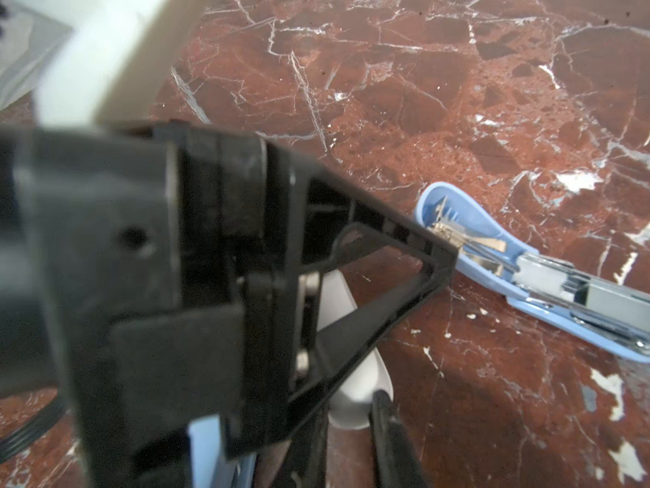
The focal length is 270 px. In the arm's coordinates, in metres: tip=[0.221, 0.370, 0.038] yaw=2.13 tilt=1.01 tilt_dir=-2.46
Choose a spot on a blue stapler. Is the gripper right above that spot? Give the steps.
Blue stapler: at (614, 316)
Going straight down, the gripper lands at: (343, 403)
Gap right in the image ≈ 0.106 m
Gap up in the image ≈ 0.027 m
Image right, in the arm's axes = (cos(yaw), sin(yaw)) = (cos(2.13), sin(2.13)) = (-0.531, 0.848)
Image up, in the arm's axes = (-sin(yaw), cos(yaw)) = (-0.848, -0.531)
Move = gap right * image right + gap up * image up = 0.106 * (-0.531, 0.848) + 0.027 * (-0.848, -0.531) = (-0.079, 0.076) m
Goal = tip + move = (0.221, 0.370) + (-0.079, 0.076) = (0.142, 0.446) m
Distance to move = sqrt((-0.079)^2 + 0.076^2) = 0.110 m
Lined up (within 0.02 m)? 0.110 >= 0.02, so no
